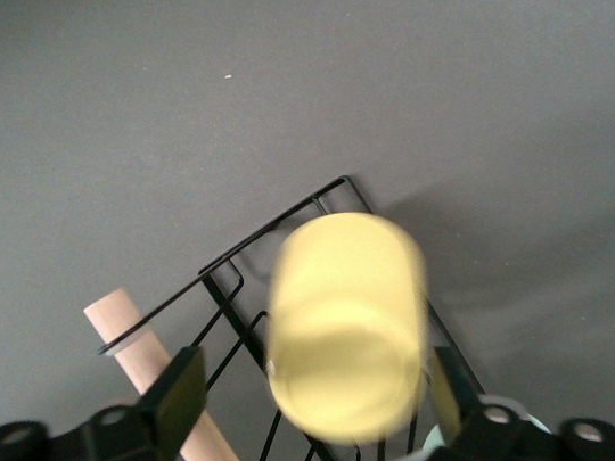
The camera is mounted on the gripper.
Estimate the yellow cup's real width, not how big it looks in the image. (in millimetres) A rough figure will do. ~64 millimetres.
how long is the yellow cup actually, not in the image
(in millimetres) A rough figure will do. ~107 millimetres.
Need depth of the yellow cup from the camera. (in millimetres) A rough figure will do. ~162 millimetres.
